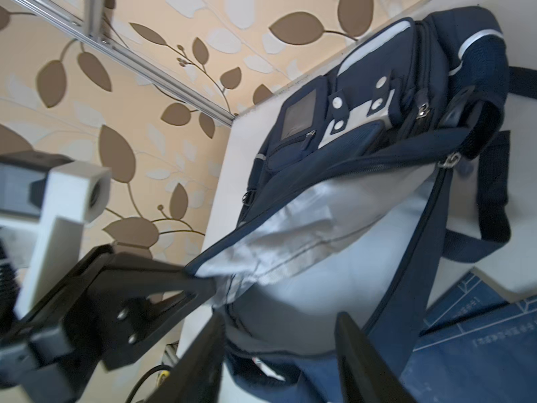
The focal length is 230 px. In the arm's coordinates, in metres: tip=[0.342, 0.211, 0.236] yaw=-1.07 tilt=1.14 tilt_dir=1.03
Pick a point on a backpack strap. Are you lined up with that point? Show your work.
Backpack strap: pixel (535, 84)
Where the gripper would land, going straight down: (436, 320)
Error right in the picture ≈ 0.139 m
Error up in the picture ≈ 0.206 m
Picture right, in the arm's axes = (cos(yaw), sin(yaw)) = (cos(-1.07), sin(-1.07)) = (0.480, -0.877)
Picture up, in the arm's axes = (-sin(yaw), cos(yaw)) = (0.877, 0.480)
Move = error right × picture right + error up × picture up = 0.139 × (0.480, -0.877) + 0.206 × (0.877, 0.480) = (0.247, -0.023) m
Target = tip + move = (0.342, 0.211) + (0.247, -0.023) = (0.589, 0.188) m
Distance to move = √(0.247² + (-0.023)²) = 0.248 m
Lined up (within 0.02 m)? 0.248 ≥ 0.02, so no
